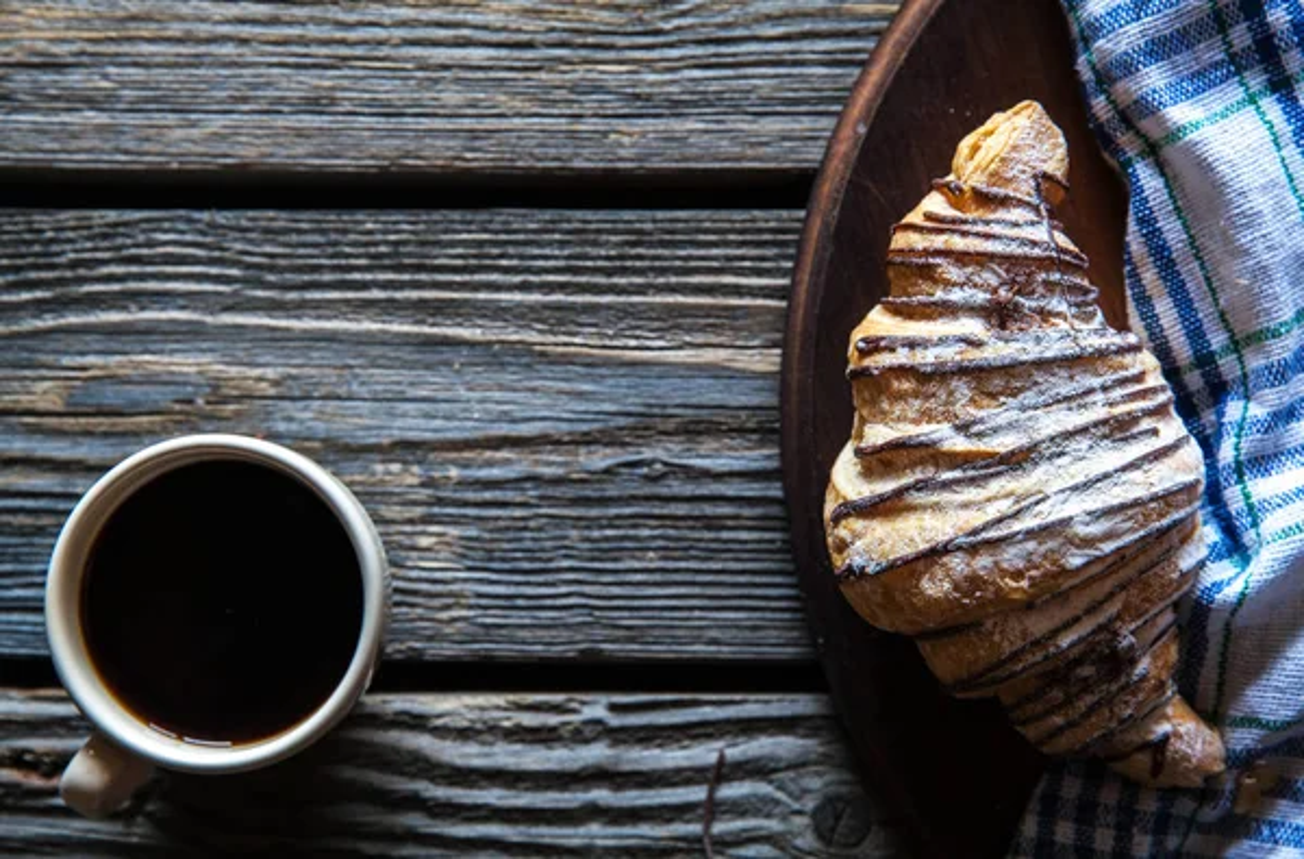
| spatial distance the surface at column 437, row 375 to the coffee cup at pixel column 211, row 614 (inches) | 3 |
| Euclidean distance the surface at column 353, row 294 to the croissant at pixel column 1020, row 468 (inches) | 7 |
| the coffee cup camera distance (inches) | 19 |
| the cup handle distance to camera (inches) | 18 |
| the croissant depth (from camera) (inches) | 18 |
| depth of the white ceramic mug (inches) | 18 |
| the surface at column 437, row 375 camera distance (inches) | 21 |
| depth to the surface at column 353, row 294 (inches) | 21 |
